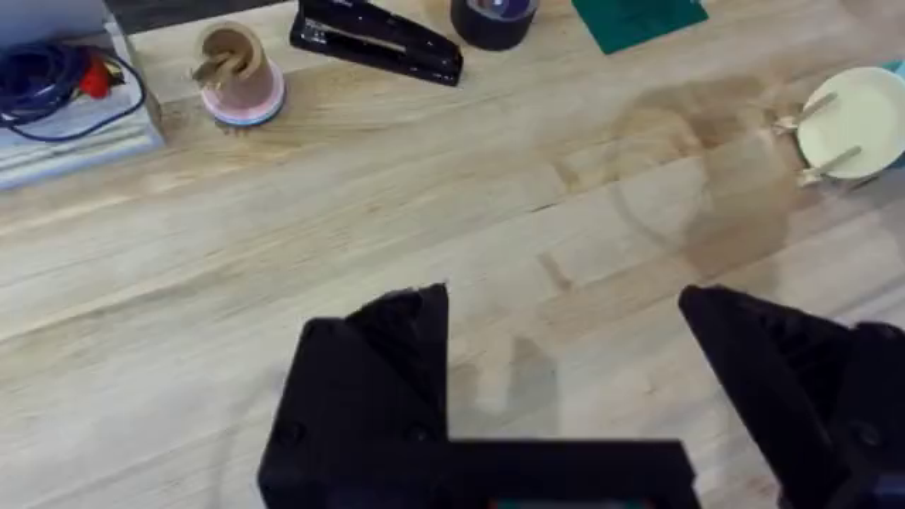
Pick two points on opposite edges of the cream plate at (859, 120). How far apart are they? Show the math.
Actual span ~ 11.4 cm
Edge pixels: (851, 69), (851, 178)
Span in pixels = 178 - 69 = 109 px
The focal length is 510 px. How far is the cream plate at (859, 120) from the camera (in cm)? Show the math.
Distance = focal length * actual span / span in pixels = 510 * 11.4 / 109 = 53.3 cm
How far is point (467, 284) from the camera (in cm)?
50.5
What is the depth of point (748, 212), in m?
0.577
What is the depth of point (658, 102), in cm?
60.2
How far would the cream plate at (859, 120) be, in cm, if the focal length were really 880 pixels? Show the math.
Distance = focal length * actual span / span in pixels = 880 * 11.4 / 109 = 92.0 cm
